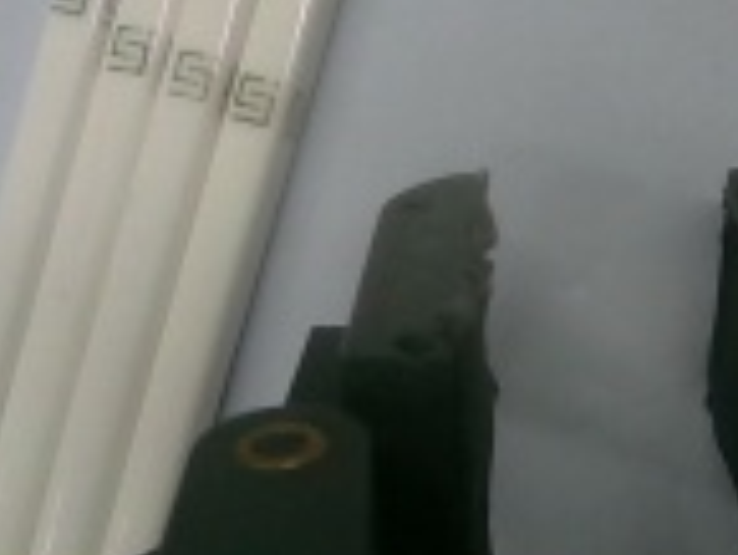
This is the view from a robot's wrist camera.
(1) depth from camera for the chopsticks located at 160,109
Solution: approx. 11.5 cm
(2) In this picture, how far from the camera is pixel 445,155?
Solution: approx. 11.3 cm
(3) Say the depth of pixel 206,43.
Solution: approx. 11.4 cm
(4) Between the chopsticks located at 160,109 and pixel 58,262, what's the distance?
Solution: approx. 1.9 cm
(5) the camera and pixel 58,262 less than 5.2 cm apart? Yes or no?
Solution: no
